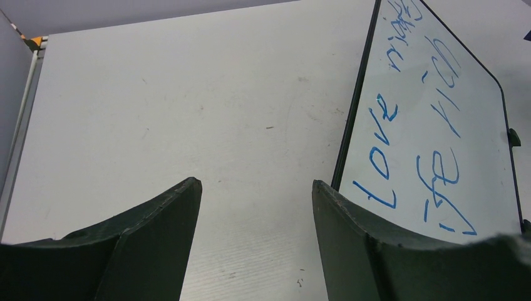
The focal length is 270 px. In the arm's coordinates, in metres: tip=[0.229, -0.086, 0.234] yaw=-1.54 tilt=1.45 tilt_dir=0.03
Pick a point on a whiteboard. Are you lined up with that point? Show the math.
Whiteboard: pixel (426, 175)
Going straight down, the gripper lands at: (255, 264)
Gap right in the picture ≈ 0.170 m
Gap up in the picture ≈ 0.063 m
Picture right, in the arm's axes = (cos(yaw), sin(yaw)) = (cos(-1.54), sin(-1.54)) = (0.031, -1.000)
Picture up, in the arm's axes = (-sin(yaw), cos(yaw)) = (1.000, 0.031)
Move = gap right × picture right + gap up × picture up = 0.170 × (0.031, -1.000) + 0.063 × (1.000, 0.031) = (0.068, -0.168) m
New position = tip + move = (0.229, -0.086) + (0.068, -0.168) = (0.297, -0.254) m
Length of the move = √(0.068² + (-0.168)²) = 0.181 m
Lined up (within 0.02 m)? 0.181 ≥ 0.02, so no
